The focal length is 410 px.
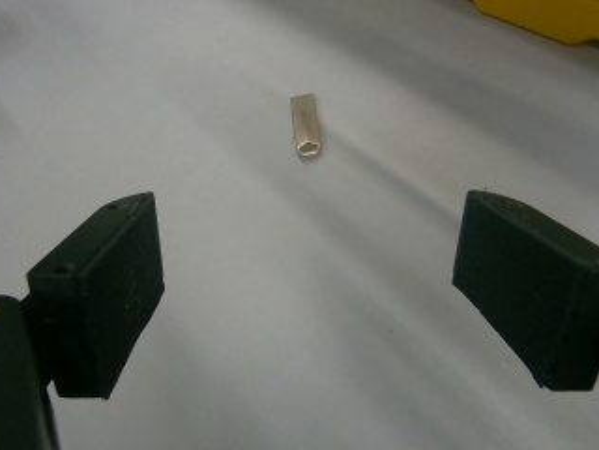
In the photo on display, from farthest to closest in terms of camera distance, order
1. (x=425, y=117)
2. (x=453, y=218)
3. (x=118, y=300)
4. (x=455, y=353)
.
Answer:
(x=425, y=117), (x=453, y=218), (x=455, y=353), (x=118, y=300)

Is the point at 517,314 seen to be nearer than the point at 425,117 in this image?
Yes

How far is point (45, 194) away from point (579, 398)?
0.830ft

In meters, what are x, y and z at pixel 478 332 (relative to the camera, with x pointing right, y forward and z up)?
(0.065, 0.152, -0.039)

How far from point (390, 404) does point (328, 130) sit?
12.7 cm

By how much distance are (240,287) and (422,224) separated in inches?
3.21

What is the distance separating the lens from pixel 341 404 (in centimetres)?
14.7

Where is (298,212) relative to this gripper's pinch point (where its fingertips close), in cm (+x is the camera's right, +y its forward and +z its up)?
(-0.4, 7.3, 1.2)

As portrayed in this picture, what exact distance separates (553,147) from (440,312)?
9.1cm

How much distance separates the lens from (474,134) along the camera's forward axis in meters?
0.190

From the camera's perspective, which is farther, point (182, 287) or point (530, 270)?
point (182, 287)

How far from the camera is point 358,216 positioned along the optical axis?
180 millimetres

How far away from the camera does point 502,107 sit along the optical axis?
0.195 meters

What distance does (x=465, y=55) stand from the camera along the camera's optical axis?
21.2 cm

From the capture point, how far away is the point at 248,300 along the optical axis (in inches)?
6.69

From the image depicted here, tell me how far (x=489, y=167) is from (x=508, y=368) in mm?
84

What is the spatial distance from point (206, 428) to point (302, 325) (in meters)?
0.052

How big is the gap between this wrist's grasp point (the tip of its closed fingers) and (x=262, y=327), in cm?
6.5

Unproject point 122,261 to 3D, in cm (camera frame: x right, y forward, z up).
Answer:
(-3.5, 8.0, -0.7)

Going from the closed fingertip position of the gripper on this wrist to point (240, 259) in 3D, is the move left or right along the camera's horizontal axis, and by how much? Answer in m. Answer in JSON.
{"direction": "left", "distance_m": 0.029}

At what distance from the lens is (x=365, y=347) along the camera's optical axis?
155 mm

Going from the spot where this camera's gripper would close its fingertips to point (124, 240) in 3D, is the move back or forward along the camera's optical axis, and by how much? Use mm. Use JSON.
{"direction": "back", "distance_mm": 32}

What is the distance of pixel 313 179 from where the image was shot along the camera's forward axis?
0.631 feet

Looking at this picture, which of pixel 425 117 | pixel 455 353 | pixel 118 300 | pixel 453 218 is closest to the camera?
pixel 118 300

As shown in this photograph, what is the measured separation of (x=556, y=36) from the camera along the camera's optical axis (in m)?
0.205

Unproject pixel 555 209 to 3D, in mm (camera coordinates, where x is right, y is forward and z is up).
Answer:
(103, 169, 6)
